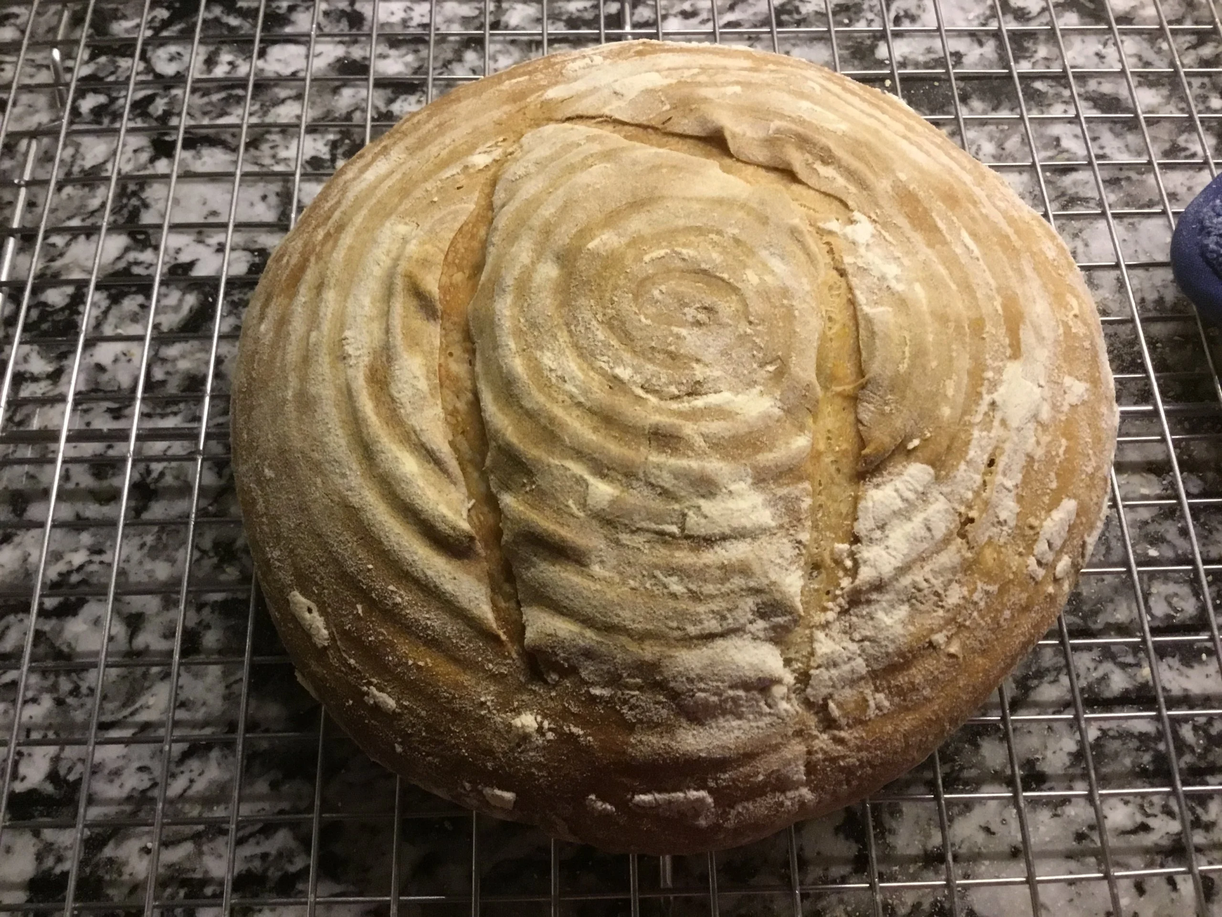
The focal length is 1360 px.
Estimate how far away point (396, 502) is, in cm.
36.0
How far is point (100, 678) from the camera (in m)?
0.446
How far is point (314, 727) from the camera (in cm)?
44.5
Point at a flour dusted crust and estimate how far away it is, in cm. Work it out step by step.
Position in the image: (666, 445)
Edge pixels: (238, 488), (1112, 396)
Size in pixels = sqrt((1112 - 238)^2 + (488 - 396)^2) = 879 px
Actual size: about 23.5 cm
Distance from the camera = focal length * actual size / size in pixels = 1360 * 23.5 / 879 = 36.4 cm
